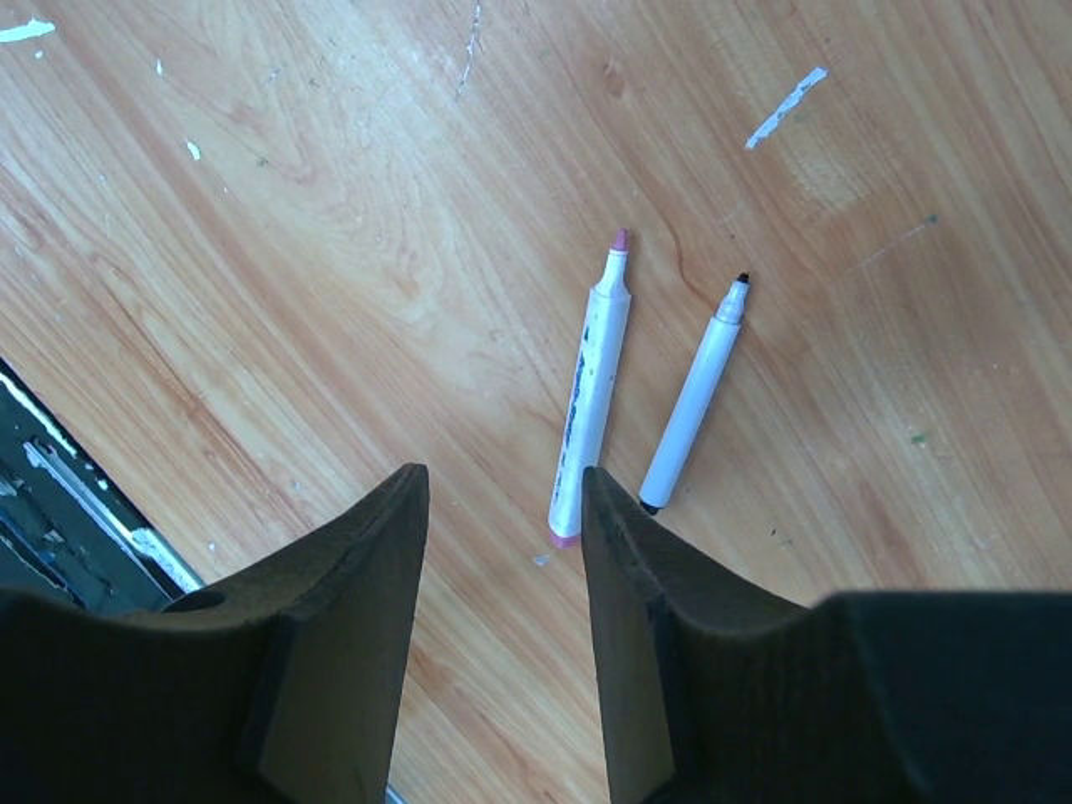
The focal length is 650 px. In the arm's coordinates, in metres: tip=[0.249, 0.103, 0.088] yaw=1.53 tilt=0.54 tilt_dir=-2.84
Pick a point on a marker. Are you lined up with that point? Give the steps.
Marker: pixel (608, 300)
Going straight down, the gripper lands at: (557, 376)
Error right in the image ≈ 0.017 m
Error up in the image ≈ 0.029 m
Image right, in the arm's axes = (cos(yaw), sin(yaw)) = (cos(1.53), sin(1.53)) = (0.041, 0.999)
Image up, in the arm's axes = (-sin(yaw), cos(yaw)) = (-0.999, 0.041)
Move = error right × image right + error up × image up = 0.017 × (0.041, 0.999) + 0.029 × (-0.999, 0.041) = (-0.028, 0.018) m
New position = tip + move = (0.249, 0.103) + (-0.028, 0.018) = (0.221, 0.121) m
Length of the move = √((-0.028)² + 0.018²) = 0.033 m
Lined up (within 0.02 m)? 0.033 ≥ 0.02, so no
